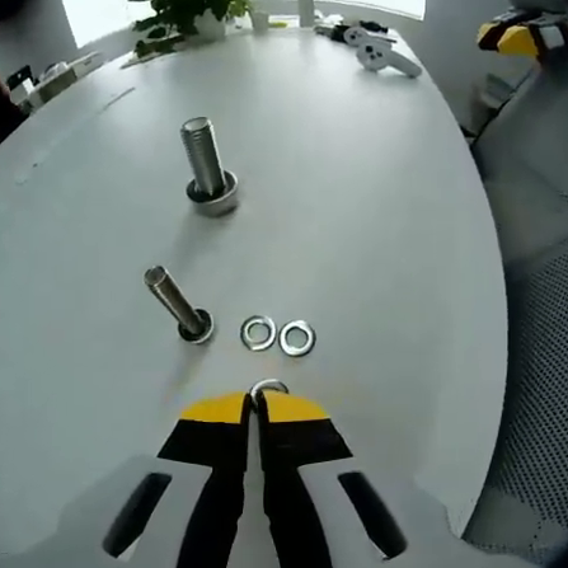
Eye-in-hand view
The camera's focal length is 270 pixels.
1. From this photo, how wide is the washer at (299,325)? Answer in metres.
0.019m
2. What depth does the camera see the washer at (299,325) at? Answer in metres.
0.142m
